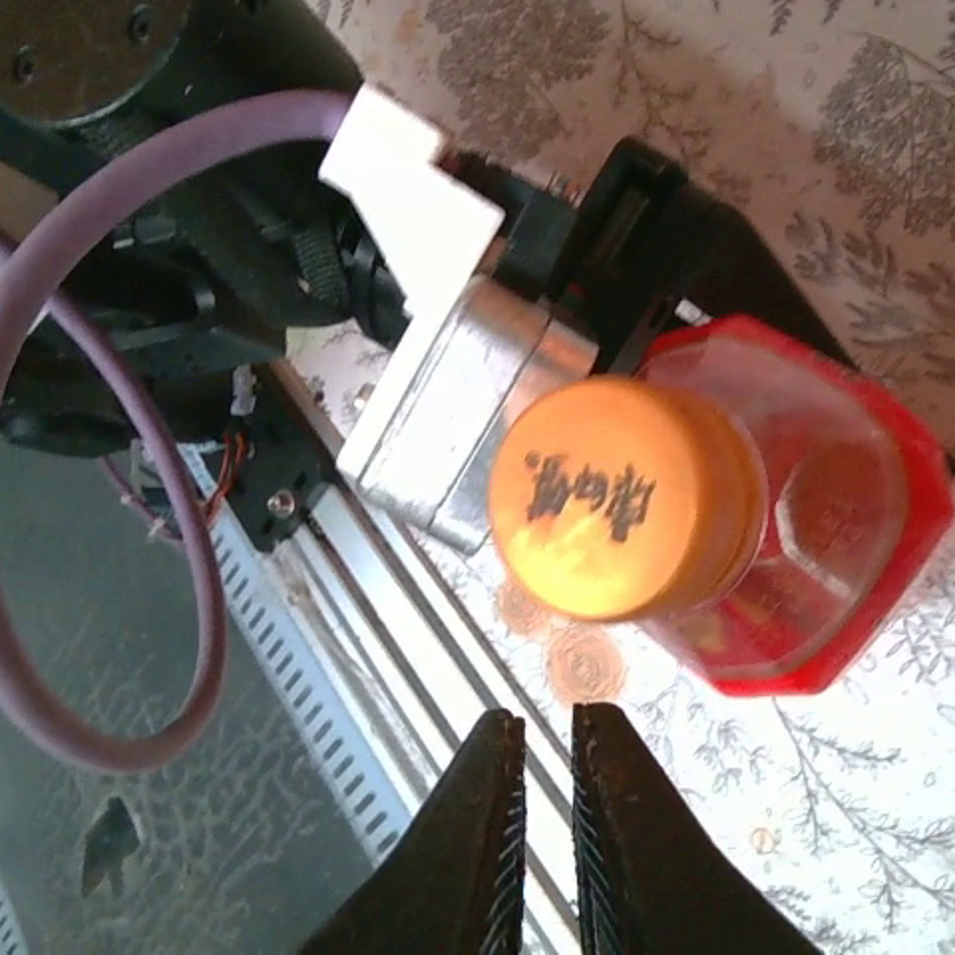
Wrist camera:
Determine the physical width of the orange cap at column 629, row 496. I need it in cm. Use a full sentence.
Answer:
Side to side, the width of the orange cap at column 629, row 496 is about 3.3 cm.
So how far away from us is the orange cap at column 629, row 496 in this picture? I need it in cm. Use a full sentence.
Answer:
The distance from the camera to the orange cap at column 629, row 496 is 8.5 cm.
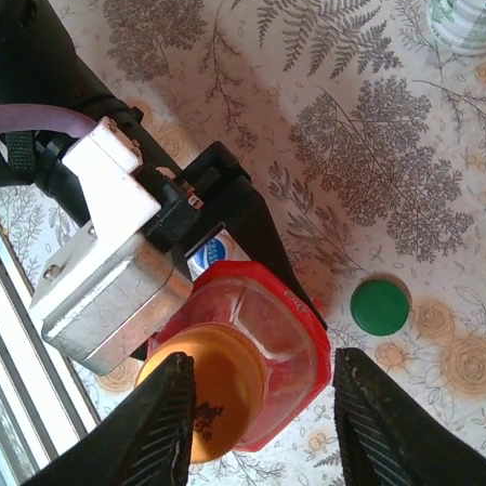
Determine the physical width of the green cap at column 378, row 302. I need it in cm. Use a full sentence.
Answer:
Side to side, the width of the green cap at column 378, row 302 is about 4.0 cm.
So how far away from us is the green cap at column 378, row 302 in this picture? I need it in cm. Use a full sentence.
Answer:
The distance from the camera to the green cap at column 378, row 302 is 30.0 cm.
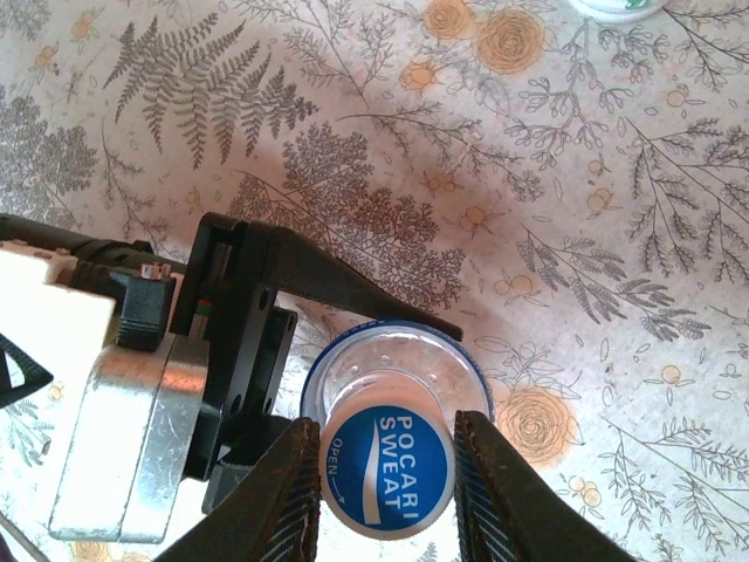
Determine the physical width of the blue label at column 386, row 459. I need it in cm. Use a full sentence.
Answer:
Side to side, the width of the blue label at column 386, row 459 is about 2.4 cm.
So how far away from us is the blue label at column 386, row 459 in this picture? I need it in cm. Use a full sentence.
Answer:
The distance from the camera to the blue label at column 386, row 459 is 9.2 cm.
